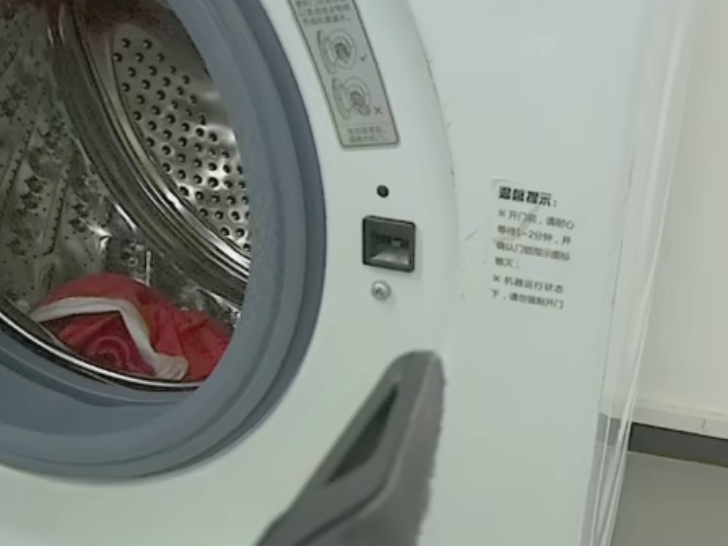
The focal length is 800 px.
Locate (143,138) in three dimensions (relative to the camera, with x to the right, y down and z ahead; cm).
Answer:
(-21.0, -13.2, 90.2)

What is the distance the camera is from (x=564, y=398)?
327 millimetres

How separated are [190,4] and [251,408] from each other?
0.186 metres

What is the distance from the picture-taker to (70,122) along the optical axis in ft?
2.788

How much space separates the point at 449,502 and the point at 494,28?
0.692 feet

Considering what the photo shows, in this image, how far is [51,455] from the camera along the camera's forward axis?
0.494 m

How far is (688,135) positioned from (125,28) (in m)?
0.564

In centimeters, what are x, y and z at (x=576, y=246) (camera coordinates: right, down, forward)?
(7.9, -1.1, 30.1)

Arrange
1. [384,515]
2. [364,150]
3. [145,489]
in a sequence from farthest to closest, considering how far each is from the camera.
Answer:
[145,489]
[364,150]
[384,515]

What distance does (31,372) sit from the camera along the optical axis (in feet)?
1.874

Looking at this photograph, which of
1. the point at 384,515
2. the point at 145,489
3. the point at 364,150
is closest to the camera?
the point at 384,515

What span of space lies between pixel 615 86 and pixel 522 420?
0.146 meters

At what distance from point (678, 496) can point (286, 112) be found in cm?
76.9

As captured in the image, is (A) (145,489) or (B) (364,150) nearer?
(B) (364,150)

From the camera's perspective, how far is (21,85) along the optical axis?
31.79 inches

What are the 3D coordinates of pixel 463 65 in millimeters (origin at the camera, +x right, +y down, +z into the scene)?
(36, -74, 294)

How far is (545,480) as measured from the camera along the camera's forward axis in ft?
1.138

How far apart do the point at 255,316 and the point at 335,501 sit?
0.312 m

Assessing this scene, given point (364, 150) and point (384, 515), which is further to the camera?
point (364, 150)

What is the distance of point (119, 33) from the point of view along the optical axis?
85.3 centimetres

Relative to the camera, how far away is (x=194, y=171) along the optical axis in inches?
34.51

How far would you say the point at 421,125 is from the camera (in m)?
0.329
